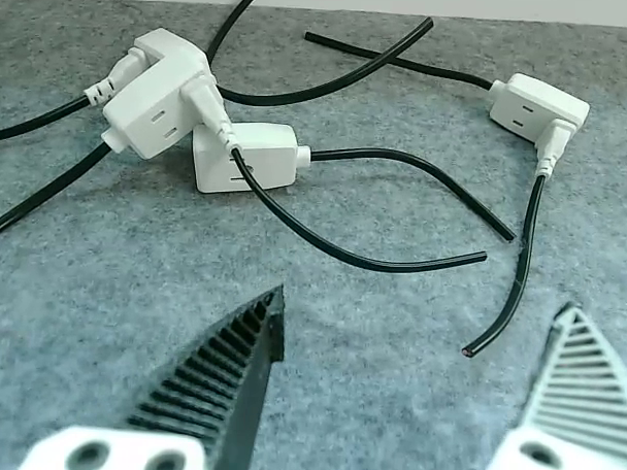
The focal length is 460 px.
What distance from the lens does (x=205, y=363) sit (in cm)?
9.3

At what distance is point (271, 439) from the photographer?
0.533 ft

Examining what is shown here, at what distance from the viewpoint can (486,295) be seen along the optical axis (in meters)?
0.210

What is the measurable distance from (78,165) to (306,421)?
0.144m

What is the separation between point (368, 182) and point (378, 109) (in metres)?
0.060

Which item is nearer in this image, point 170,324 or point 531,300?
point 170,324

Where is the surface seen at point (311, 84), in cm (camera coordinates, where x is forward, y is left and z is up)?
(28.1, 0.1, 9.1)

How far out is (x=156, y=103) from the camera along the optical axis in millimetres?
193

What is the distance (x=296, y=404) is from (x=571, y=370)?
0.342 ft

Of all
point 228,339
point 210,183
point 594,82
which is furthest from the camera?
point 594,82

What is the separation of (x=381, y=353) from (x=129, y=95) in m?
0.150

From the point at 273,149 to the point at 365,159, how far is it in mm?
58

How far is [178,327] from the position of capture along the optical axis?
0.181 metres

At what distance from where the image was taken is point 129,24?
29.2 centimetres

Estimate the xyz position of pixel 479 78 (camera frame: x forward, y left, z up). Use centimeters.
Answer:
(29.1, -10.3, 9.7)

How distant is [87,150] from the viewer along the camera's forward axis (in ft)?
0.740

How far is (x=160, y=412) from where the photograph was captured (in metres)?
0.082

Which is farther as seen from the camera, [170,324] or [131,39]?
[131,39]

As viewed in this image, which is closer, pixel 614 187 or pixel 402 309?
pixel 402 309

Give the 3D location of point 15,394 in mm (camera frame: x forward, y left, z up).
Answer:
(159, 102, -54)

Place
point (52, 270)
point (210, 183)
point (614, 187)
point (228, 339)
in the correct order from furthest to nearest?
1. point (614, 187)
2. point (210, 183)
3. point (52, 270)
4. point (228, 339)

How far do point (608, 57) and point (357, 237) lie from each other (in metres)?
0.275

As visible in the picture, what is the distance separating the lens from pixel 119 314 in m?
0.181
